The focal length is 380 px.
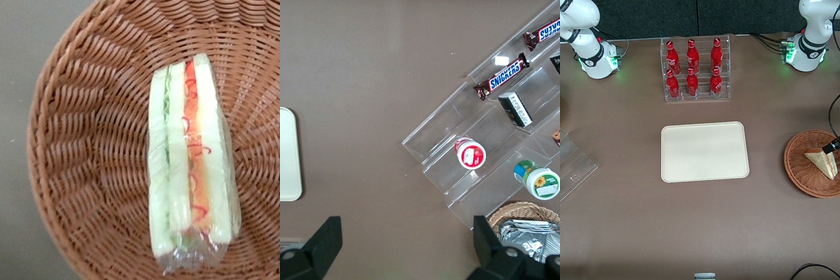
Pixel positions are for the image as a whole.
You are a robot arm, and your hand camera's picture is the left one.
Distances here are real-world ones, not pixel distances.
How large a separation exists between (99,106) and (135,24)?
3.04 inches

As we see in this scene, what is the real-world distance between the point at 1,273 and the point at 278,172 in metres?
0.297

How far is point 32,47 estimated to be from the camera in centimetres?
35.5

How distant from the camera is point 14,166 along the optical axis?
380 mm

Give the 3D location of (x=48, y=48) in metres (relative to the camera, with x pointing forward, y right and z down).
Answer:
(0.352, -0.077, -0.079)

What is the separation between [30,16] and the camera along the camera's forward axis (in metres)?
0.351

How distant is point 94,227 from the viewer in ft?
1.108

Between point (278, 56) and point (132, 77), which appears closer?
point (278, 56)

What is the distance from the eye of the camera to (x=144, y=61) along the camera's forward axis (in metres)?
0.323

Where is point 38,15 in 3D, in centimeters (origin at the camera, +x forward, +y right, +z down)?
(34.9, -8.4, -10.6)

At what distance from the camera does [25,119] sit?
1.207ft

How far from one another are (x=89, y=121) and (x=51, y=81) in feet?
0.179

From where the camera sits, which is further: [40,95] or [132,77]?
[132,77]

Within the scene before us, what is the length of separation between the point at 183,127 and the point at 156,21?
0.321 ft

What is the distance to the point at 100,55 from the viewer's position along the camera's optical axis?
30.6 centimetres

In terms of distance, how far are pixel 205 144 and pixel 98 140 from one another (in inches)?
5.13

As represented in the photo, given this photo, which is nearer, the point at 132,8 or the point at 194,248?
the point at 194,248

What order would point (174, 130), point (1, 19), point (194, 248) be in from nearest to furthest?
1. point (194, 248)
2. point (174, 130)
3. point (1, 19)

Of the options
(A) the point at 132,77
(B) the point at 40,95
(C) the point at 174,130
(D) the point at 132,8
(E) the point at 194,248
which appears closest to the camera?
(E) the point at 194,248

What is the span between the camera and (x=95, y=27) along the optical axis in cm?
28.3

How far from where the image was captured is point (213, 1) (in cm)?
28.1

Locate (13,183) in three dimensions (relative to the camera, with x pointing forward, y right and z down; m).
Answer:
(0.383, -0.119, 0.042)

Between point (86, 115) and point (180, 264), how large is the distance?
165mm
